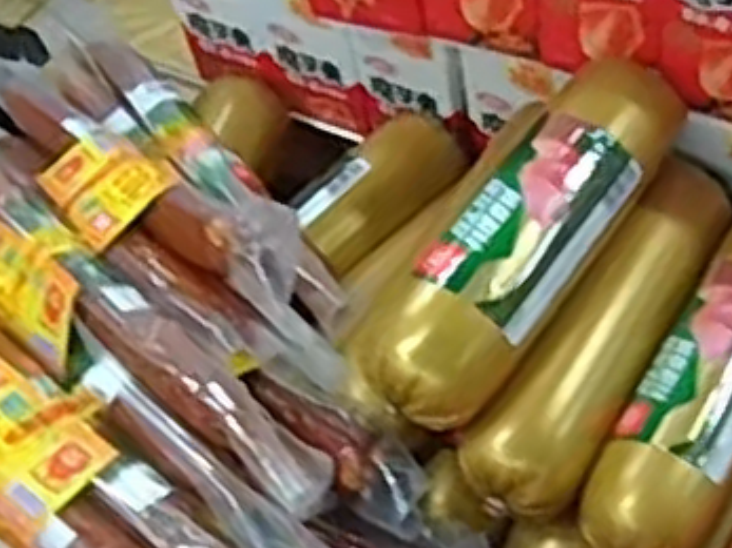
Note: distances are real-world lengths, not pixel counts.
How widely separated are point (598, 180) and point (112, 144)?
0.263 metres

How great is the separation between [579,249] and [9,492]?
260mm

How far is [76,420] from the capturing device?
561 mm

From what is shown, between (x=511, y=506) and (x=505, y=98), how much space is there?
9.96 inches

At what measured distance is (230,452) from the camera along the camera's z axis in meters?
0.543

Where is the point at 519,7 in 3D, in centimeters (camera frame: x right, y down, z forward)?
(7.9, -13.4, 63.7)

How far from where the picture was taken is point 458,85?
0.713 meters

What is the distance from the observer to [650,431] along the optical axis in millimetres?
535

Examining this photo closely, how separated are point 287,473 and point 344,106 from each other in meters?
0.314

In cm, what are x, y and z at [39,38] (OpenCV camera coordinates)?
(-18.6, -13.6, 79.5)

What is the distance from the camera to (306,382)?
0.589 metres

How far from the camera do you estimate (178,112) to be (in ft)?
2.375

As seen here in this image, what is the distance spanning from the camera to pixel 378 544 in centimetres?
56.0

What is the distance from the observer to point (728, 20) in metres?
0.568

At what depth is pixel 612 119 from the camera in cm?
57.6

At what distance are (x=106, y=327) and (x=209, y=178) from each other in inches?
5.44

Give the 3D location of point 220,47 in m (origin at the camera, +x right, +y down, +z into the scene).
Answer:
(-0.085, -0.138, 0.810)
